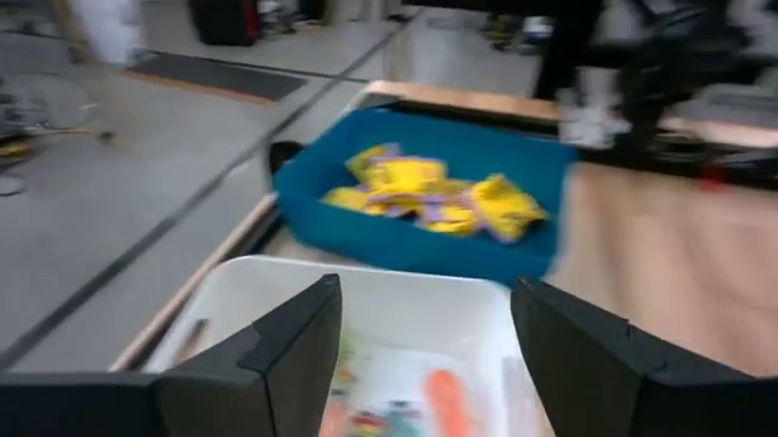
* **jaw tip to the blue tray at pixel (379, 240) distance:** 22.6 cm.
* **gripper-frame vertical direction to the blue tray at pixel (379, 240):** Down.
